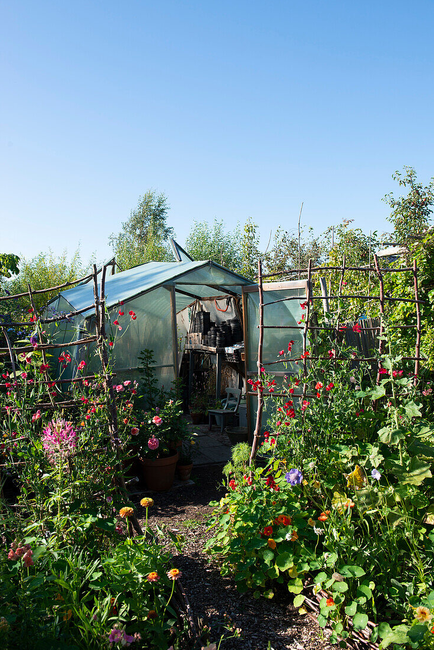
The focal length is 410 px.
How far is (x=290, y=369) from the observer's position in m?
4.52

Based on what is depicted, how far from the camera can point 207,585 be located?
2.35 m

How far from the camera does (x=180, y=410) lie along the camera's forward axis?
4332 millimetres

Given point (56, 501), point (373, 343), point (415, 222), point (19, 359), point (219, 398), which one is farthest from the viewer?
point (415, 222)

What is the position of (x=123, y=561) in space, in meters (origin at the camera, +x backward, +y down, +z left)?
(-1.84, 1.07, 0.42)

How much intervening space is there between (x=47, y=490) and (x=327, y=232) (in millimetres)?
11983

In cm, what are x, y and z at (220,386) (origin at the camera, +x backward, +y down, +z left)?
(-780, 118, -7)

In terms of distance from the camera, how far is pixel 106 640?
1.49 m

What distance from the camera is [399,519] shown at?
2083mm

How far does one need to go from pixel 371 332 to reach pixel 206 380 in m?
4.24

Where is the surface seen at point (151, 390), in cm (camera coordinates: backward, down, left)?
(-471, 76, 76)

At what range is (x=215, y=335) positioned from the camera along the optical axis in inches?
283

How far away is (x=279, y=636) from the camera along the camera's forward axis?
1.92 metres

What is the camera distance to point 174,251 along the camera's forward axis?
7542 millimetres

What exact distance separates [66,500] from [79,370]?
858 millimetres

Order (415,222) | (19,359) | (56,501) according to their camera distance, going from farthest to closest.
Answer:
(415,222) > (19,359) > (56,501)

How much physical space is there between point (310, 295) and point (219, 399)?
177 inches

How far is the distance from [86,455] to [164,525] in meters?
1.22

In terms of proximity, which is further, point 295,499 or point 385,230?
point 385,230

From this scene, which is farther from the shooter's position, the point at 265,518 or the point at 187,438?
the point at 187,438

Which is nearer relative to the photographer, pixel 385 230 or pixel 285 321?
pixel 285 321

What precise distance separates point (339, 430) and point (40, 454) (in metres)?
1.85

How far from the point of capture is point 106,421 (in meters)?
2.45
